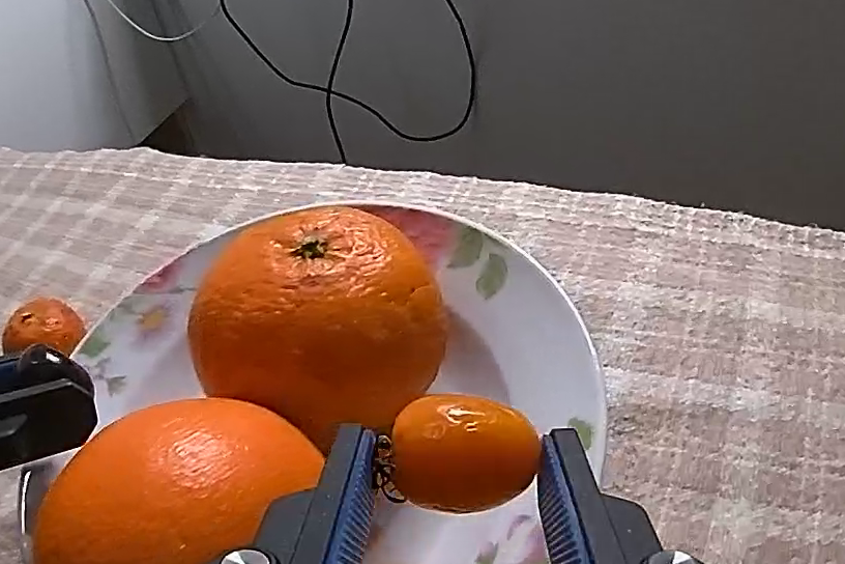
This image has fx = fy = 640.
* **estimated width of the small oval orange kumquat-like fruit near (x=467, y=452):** 0.028 m
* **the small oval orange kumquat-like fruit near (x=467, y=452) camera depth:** 0.111 m
